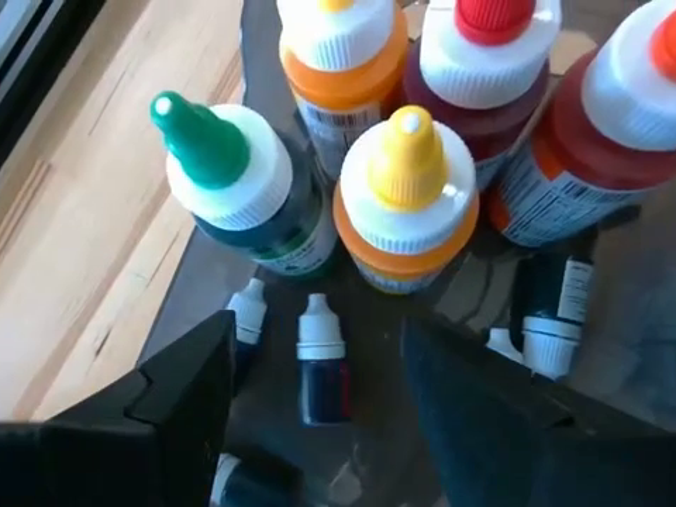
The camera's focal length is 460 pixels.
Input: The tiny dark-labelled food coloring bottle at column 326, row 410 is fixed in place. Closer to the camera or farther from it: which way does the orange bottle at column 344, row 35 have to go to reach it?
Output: farther
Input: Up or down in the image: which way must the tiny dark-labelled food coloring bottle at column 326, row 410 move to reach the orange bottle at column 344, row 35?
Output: up
